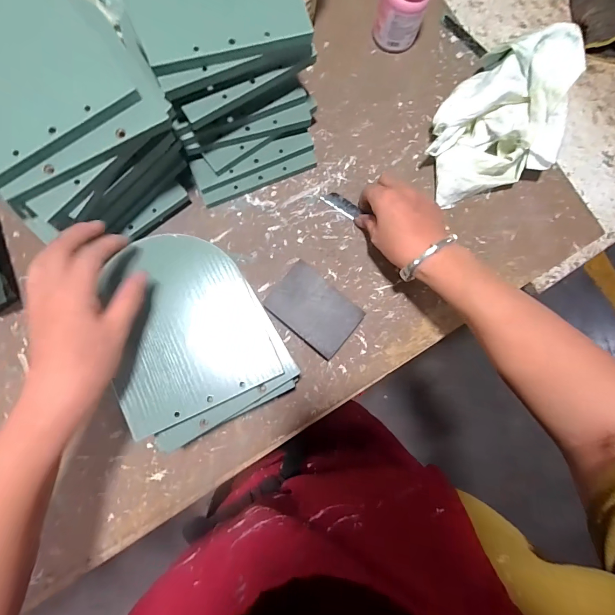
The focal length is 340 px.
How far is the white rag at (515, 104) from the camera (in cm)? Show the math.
Edge pixels: (576, 25), (443, 208)
Real size ≈ 27.0 cm
Size in pixels = √((576 − 443)² + (208 − 25)²) = 226 px
Distance = focal length × real size ÷ size in pixels = 340 × 27.0 ÷ 226 = 40.6 cm
